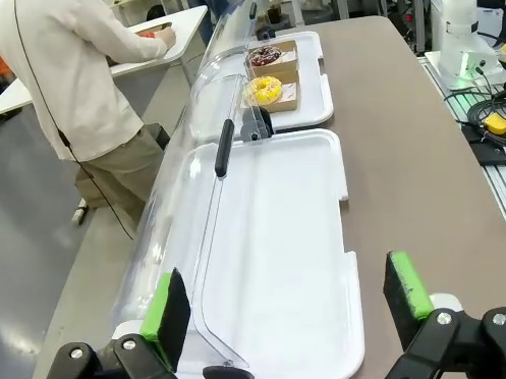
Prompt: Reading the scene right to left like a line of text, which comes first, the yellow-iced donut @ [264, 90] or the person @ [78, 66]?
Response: The yellow-iced donut

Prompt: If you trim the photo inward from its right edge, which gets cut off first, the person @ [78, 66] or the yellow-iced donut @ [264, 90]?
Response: The yellow-iced donut

